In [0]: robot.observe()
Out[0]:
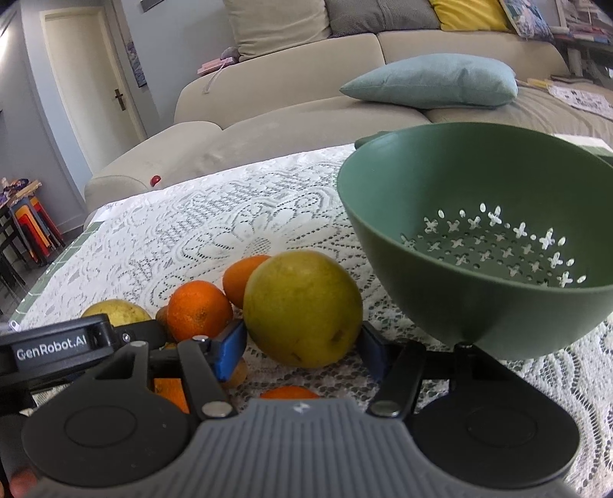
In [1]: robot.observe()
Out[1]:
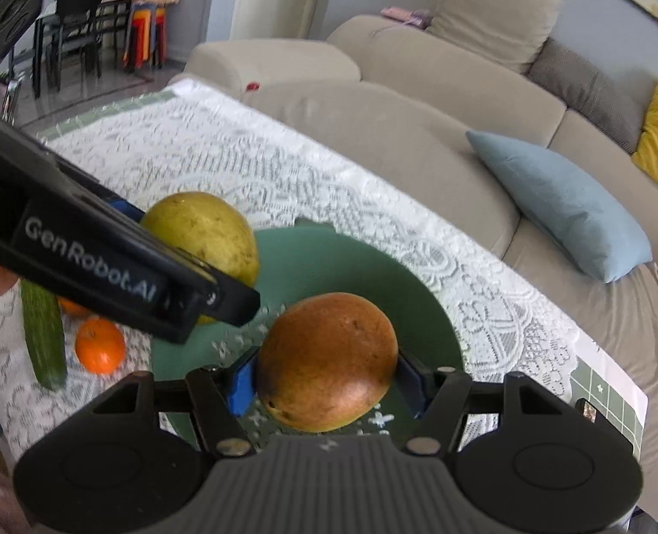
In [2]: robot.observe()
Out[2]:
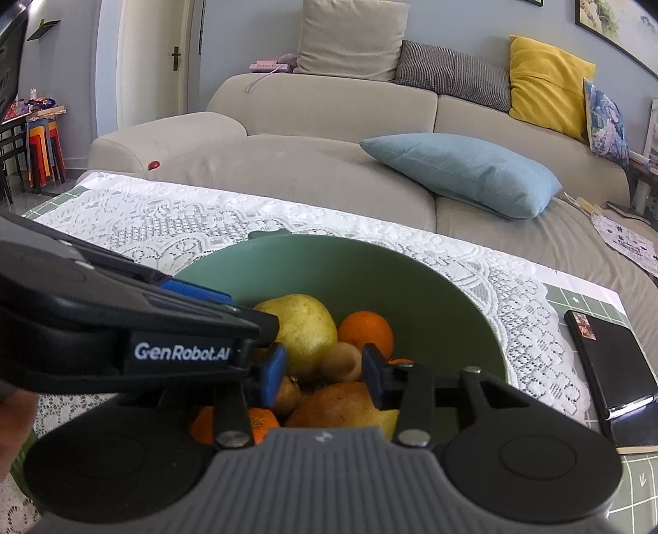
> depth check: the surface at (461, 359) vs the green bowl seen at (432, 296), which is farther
the green bowl seen at (432, 296)
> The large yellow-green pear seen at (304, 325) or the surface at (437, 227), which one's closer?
the large yellow-green pear seen at (304, 325)
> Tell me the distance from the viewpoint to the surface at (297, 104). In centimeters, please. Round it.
roughly 110 cm
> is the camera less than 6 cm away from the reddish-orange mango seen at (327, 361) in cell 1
no
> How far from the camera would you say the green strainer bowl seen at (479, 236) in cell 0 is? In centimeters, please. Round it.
roughly 20 cm
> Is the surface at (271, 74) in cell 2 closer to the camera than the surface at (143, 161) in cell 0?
no
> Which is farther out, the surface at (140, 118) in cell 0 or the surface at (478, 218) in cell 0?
the surface at (140, 118) in cell 0
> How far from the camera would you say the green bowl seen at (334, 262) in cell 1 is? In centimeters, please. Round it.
roughly 26 cm
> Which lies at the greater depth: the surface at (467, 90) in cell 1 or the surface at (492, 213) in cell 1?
the surface at (467, 90) in cell 1
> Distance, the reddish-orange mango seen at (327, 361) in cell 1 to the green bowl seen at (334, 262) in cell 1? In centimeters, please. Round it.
roughly 15 cm
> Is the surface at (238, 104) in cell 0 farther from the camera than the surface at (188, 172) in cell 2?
yes
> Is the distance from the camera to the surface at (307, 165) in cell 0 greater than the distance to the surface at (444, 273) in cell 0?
yes
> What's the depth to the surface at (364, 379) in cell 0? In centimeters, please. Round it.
roughly 14 cm
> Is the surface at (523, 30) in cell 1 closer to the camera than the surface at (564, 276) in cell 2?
no
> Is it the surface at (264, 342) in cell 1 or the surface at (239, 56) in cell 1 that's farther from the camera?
the surface at (239, 56) in cell 1
